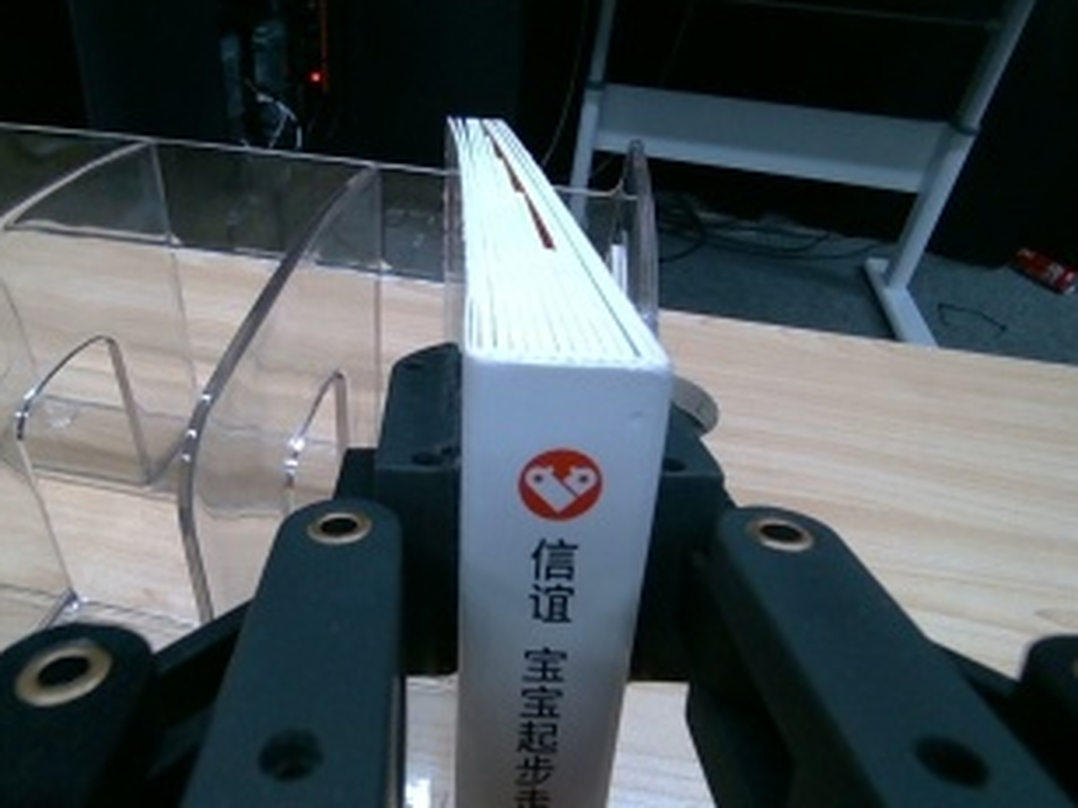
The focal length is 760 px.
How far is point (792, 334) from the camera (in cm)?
40.5
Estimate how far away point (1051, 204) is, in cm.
179.3
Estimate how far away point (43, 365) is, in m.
0.219
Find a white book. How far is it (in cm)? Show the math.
Location: (565, 369)
Opposite edges: (463, 464), (659, 461)
Size in pixels = sqrt((659 - 463)**2 + (464 - 461)**2) = 196 px
Physical size ~ 1.8 cm
Depth = focal length * physical size / size in pixels = 760 * 1.8 / 196 = 7.0 cm
